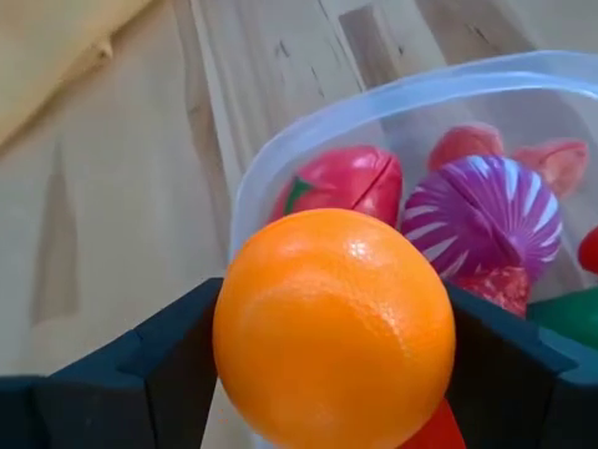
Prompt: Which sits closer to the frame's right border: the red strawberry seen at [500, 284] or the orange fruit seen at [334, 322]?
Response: the red strawberry

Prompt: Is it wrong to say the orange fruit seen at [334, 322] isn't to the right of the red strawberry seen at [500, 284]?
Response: no

